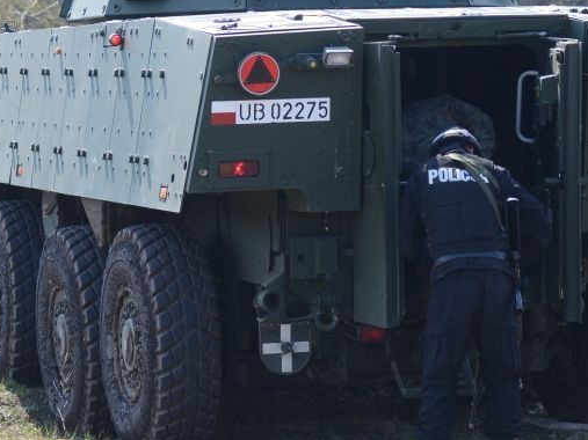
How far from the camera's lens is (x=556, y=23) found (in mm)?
12741

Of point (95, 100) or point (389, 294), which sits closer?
point (389, 294)

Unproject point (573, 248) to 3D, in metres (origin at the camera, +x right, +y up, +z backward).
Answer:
(1.18, -0.12, -12.28)

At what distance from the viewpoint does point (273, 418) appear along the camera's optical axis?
50.7ft

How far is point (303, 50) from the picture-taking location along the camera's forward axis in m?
11.8

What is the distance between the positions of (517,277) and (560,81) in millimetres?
894

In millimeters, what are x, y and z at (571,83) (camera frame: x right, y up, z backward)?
(1158, 569, -12125)

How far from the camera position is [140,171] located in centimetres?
1299

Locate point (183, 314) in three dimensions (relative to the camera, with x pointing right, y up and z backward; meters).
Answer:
(-0.48, -0.42, -12.75)

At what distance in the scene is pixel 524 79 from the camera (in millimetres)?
13341

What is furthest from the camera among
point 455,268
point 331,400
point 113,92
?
point 331,400

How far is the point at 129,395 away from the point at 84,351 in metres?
1.07

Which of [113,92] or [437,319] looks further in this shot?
[113,92]

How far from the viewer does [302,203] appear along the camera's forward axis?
1206 centimetres

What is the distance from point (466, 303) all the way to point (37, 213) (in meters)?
6.30

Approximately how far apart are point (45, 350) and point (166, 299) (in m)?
2.94

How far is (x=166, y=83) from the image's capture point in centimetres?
1260

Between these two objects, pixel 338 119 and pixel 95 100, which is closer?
pixel 338 119

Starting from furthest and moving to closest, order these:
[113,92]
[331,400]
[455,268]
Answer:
[331,400], [113,92], [455,268]

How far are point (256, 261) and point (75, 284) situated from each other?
2070 millimetres

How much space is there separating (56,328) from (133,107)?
238 cm

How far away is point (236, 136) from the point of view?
38.7 ft

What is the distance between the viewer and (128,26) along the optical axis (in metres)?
13.6
